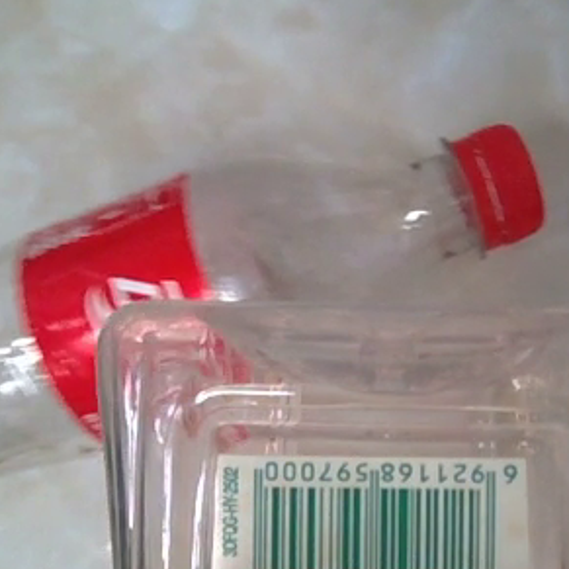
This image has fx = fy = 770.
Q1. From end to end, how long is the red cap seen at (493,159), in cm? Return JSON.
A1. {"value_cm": 2.9}

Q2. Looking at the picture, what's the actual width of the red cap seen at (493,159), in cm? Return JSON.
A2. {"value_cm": 1.6}

